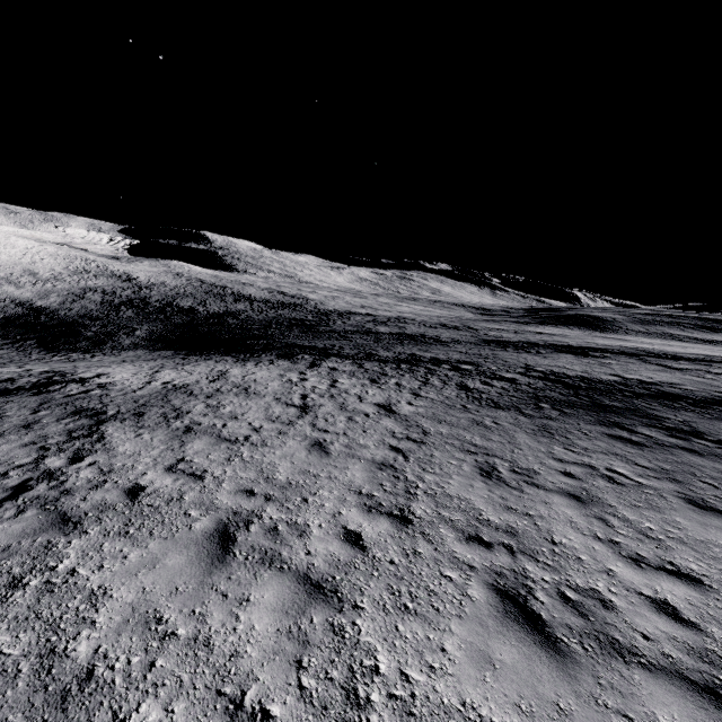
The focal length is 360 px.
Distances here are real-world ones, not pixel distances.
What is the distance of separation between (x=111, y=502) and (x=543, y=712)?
6.60 meters

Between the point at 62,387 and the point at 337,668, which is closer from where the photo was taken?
the point at 337,668

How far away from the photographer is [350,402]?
14555 millimetres

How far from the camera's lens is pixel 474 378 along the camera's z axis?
20.5 m

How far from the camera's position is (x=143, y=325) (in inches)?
2223

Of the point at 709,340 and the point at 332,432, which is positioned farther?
the point at 709,340

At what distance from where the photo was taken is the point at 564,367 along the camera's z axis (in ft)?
77.0

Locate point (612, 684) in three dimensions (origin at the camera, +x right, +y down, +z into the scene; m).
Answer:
(2.46, 3.17, 3.54)

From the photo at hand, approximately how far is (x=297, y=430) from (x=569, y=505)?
701cm

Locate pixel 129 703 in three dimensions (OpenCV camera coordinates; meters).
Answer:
(-1.95, 2.87, 3.03)

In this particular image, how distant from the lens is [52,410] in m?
11.7

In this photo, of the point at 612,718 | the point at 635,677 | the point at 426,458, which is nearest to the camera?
the point at 612,718

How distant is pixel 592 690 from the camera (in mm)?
3453

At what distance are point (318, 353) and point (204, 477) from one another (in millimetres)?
24035

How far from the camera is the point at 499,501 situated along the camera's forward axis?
7.07 metres

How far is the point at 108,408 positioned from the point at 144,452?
5108mm

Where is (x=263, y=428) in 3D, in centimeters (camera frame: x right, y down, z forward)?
(-290, 199, 1072)

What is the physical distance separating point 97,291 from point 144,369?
222 ft

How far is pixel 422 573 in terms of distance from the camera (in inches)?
193

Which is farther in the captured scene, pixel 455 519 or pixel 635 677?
pixel 455 519

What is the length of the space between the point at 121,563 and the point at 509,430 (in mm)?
10643

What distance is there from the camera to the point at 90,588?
13.9 feet

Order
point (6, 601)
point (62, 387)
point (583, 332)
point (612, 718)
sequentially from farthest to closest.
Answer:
point (583, 332) > point (62, 387) > point (6, 601) > point (612, 718)
